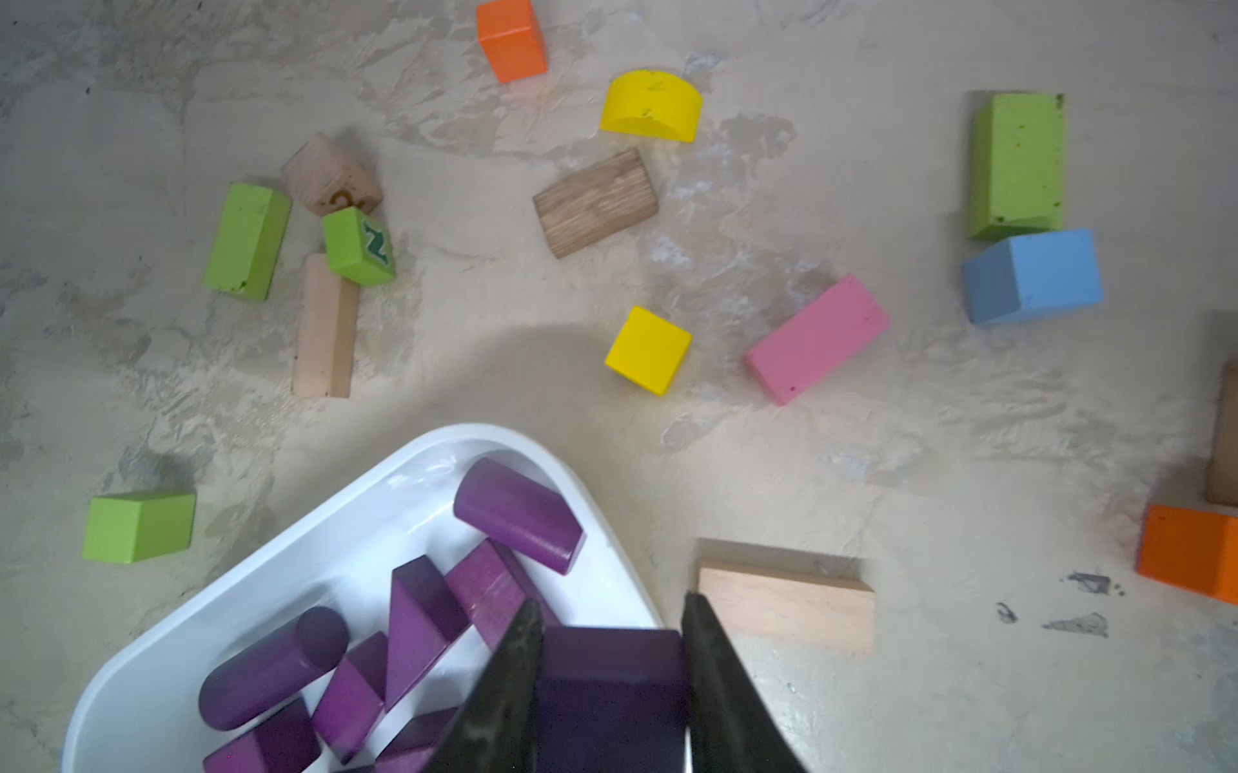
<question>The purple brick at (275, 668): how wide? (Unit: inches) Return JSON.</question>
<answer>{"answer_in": 1.2}</answer>
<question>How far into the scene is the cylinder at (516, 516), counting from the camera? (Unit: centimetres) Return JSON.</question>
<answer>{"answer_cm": 20.1}</answer>
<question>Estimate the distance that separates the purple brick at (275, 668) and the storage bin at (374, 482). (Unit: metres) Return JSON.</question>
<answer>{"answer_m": 0.117}</answer>
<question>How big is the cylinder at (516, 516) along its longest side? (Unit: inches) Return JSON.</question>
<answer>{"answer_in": 2.5}</answer>
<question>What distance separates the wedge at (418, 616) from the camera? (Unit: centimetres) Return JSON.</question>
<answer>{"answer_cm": 20.3}</answer>
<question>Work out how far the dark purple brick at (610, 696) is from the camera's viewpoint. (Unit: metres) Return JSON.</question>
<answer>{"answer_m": 0.080}</answer>
